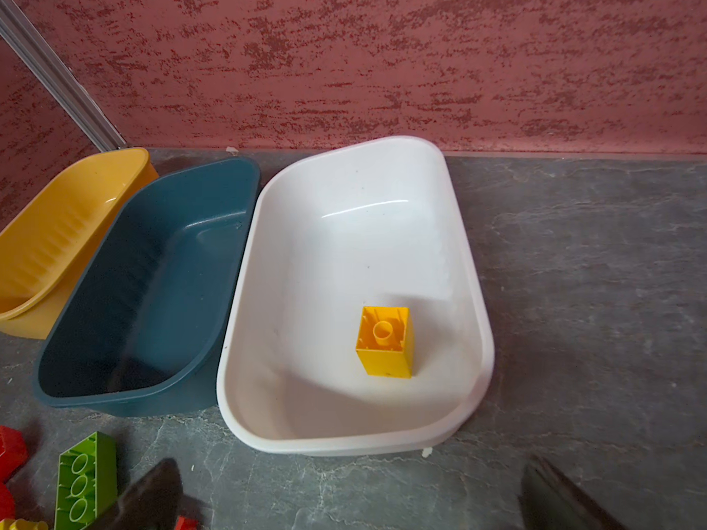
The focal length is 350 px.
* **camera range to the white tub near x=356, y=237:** 13 inches
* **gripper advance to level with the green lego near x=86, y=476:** 4 inches
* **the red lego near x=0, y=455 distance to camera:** 11 inches
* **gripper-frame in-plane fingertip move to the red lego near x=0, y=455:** Left: 11 inches, then down: 6 inches
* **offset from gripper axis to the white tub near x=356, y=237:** Right: 1 inch; down: 1 inch
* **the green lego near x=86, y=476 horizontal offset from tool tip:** Left: 7 inches
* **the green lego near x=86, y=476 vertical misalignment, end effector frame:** Down: 6 inches
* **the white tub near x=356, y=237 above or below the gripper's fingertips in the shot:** Above
